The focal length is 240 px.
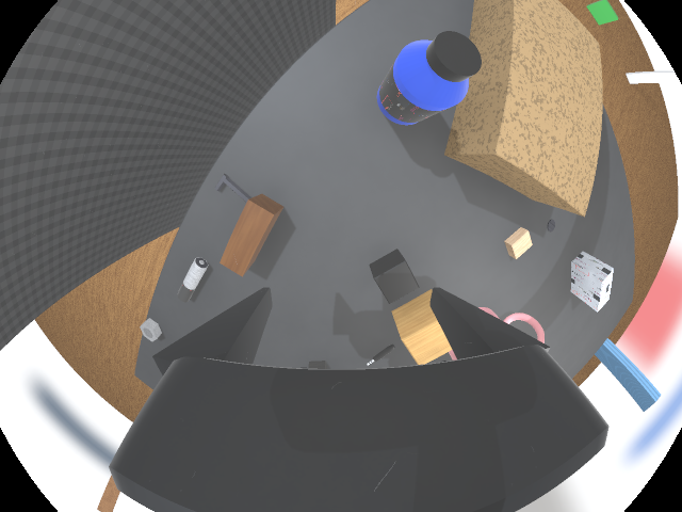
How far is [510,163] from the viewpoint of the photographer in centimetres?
13.4

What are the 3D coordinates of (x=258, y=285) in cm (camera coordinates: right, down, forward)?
(-9.6, 3.4, 26.3)

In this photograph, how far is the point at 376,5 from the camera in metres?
0.149

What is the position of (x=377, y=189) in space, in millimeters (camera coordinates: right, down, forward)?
(36, -66, 227)

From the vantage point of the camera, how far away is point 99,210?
13.14 inches

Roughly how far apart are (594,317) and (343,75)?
0.707 metres

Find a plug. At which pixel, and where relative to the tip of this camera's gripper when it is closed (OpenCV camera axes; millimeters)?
[382, 353], offset (48, 108, 171)

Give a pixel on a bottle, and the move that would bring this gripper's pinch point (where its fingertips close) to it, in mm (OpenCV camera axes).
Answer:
(428,78), offset (46, -128, -20)

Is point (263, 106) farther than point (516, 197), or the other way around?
point (516, 197)

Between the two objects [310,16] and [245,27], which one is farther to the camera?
[310,16]

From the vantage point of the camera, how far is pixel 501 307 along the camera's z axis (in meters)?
0.287

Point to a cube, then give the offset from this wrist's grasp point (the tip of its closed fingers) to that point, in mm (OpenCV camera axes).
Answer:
(393, 276), offset (44, -3, 97)

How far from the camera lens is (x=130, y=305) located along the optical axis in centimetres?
116.4

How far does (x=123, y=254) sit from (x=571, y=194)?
99.4 centimetres

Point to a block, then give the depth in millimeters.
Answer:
[250, 233], 198 millimeters

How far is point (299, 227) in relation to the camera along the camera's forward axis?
24.0 cm

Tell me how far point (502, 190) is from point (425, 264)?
0.130 metres

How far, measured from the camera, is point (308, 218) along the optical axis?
9.30 inches

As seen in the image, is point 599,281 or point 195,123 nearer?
point 599,281

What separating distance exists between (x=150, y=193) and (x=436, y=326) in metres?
0.758

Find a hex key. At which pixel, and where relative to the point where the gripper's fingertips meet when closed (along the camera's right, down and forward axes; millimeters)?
(232, 186), offset (-115, -93, 89)

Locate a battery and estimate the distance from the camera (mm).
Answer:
(192, 278), 239 mm

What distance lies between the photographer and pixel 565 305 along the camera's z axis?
0.978ft
